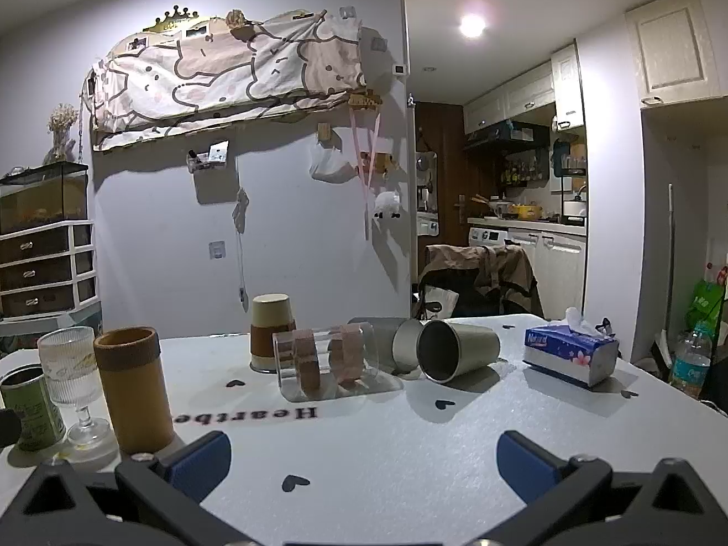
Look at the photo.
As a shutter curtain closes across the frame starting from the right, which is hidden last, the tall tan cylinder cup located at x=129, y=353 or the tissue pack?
The tall tan cylinder cup.
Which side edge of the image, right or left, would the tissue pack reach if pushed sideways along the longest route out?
Left.
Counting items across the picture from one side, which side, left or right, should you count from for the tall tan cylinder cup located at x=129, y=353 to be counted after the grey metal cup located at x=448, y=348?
Right.
